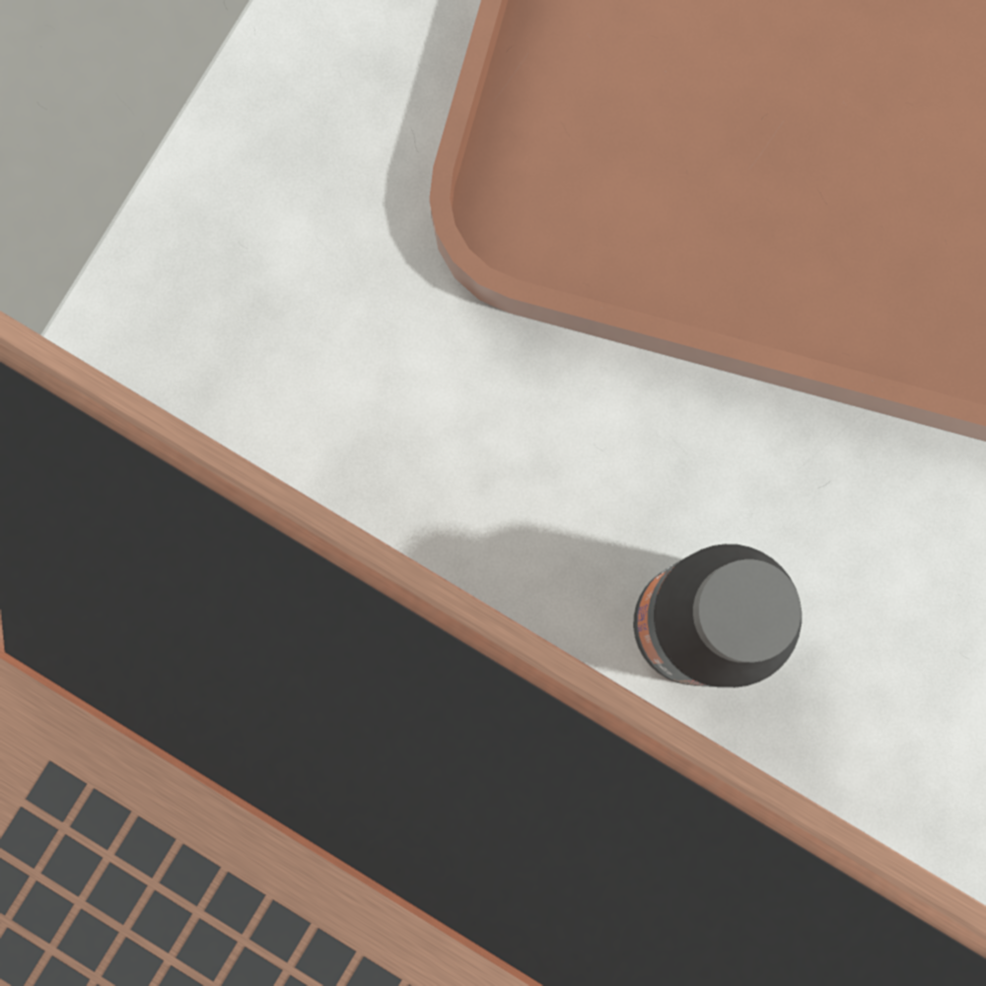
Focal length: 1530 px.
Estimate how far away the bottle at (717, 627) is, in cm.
47.4
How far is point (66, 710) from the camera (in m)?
0.555
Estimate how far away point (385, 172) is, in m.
0.591
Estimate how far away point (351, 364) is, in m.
0.583
